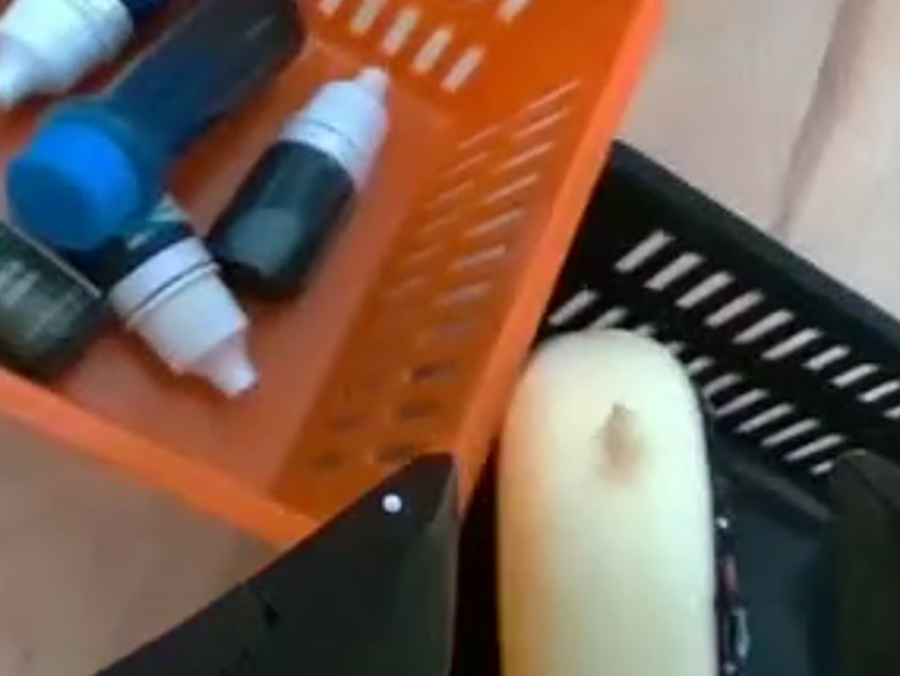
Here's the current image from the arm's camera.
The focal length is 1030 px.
Prompt: Guess how far the cap at x=77, y=187 is from the lens. Answer in centimeters. No need to be exact. Spell it out.
Response: Fourteen centimetres

Prompt: How about the cap at x=77, y=187, does it exceed 4 centimetres across? Reply YES or NO.
Response: NO

